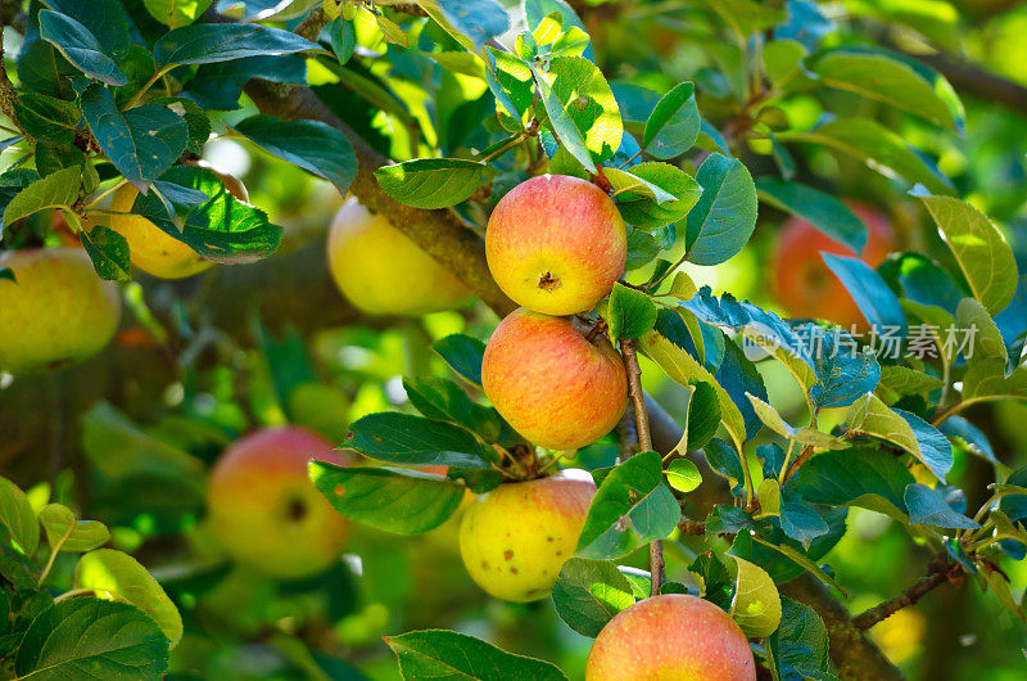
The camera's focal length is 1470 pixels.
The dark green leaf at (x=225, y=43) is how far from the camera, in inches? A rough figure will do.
Around 28 in
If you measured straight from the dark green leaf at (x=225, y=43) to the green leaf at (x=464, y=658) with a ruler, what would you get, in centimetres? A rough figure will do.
Around 32 cm
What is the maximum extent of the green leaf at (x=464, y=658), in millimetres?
Around 83 mm
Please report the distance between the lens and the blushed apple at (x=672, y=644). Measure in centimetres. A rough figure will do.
Around 64 cm
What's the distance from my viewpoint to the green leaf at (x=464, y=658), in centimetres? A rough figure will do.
Around 68 cm
